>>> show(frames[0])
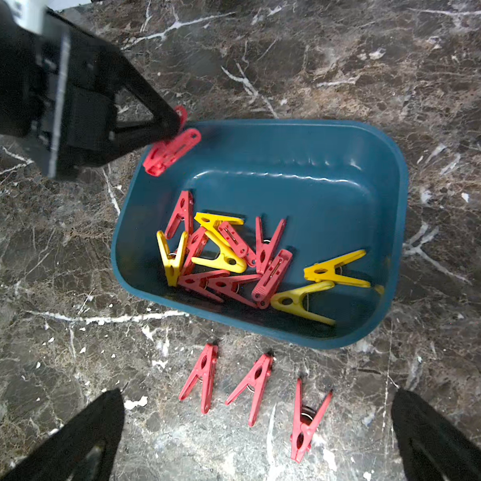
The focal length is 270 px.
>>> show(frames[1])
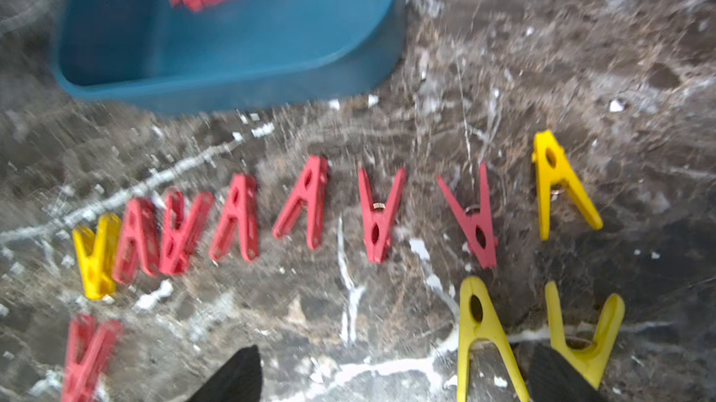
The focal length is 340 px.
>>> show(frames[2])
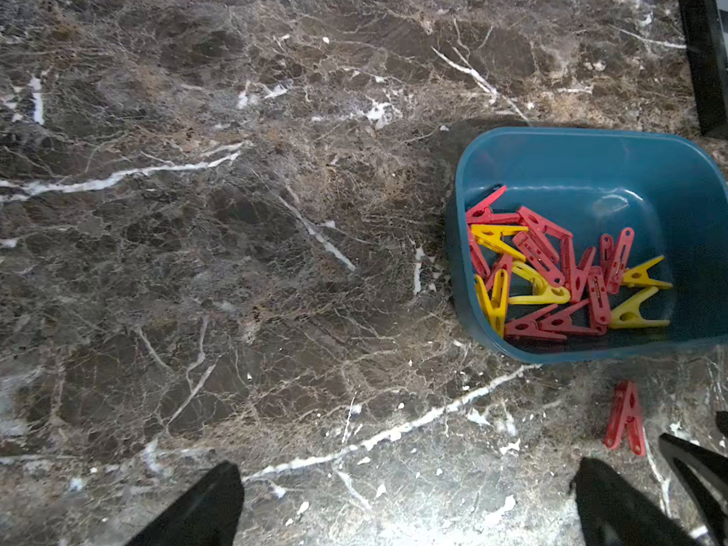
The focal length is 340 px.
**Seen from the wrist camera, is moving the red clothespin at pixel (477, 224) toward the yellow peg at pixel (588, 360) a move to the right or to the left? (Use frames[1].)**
right

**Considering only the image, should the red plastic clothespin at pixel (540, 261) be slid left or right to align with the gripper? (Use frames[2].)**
left

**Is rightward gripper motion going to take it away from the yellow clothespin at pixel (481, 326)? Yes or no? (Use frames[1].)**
no

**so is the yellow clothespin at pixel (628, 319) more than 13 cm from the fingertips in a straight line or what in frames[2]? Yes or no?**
yes

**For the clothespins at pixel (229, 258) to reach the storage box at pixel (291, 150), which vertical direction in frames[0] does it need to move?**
up

